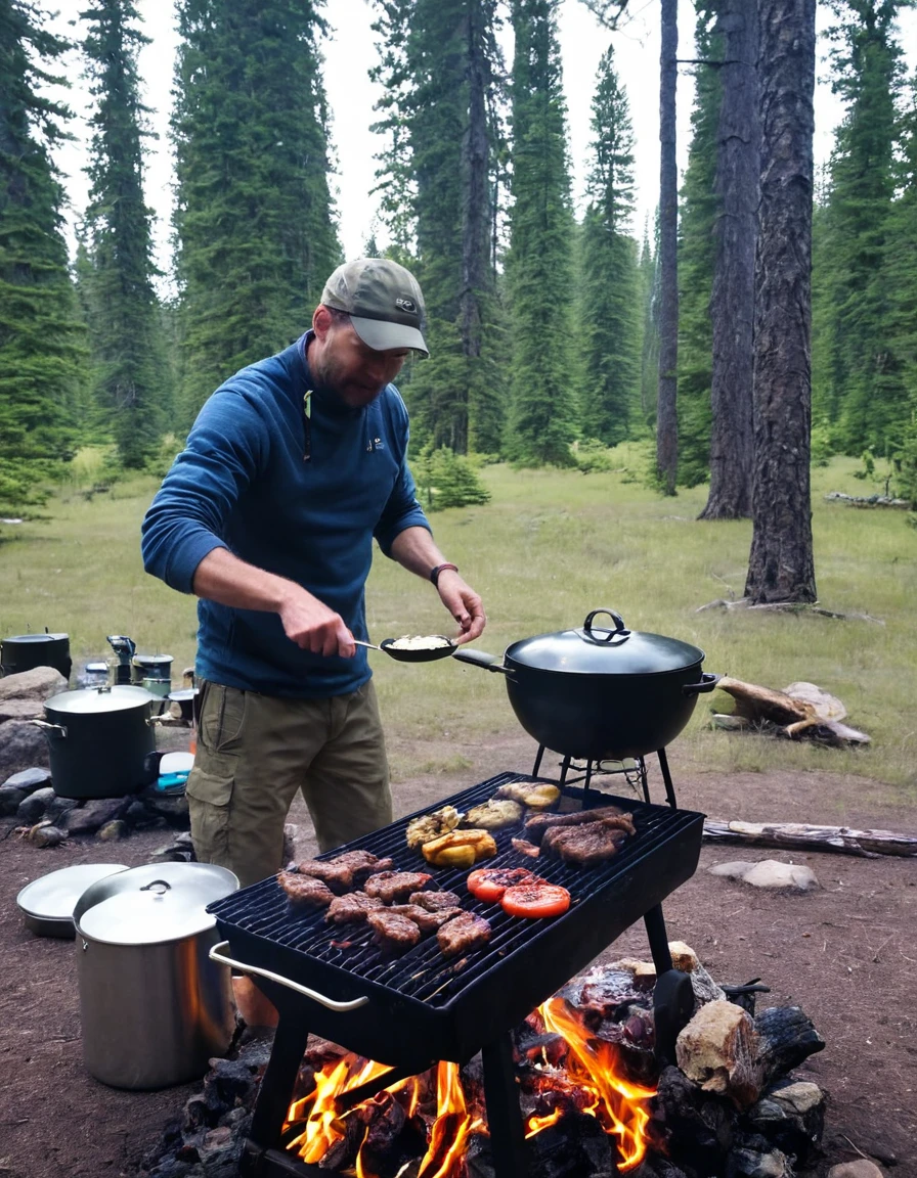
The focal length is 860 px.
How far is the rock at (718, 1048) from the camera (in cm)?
233.0
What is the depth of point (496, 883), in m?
2.154
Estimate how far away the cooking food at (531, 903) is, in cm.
200.8
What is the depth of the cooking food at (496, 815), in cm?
254.7
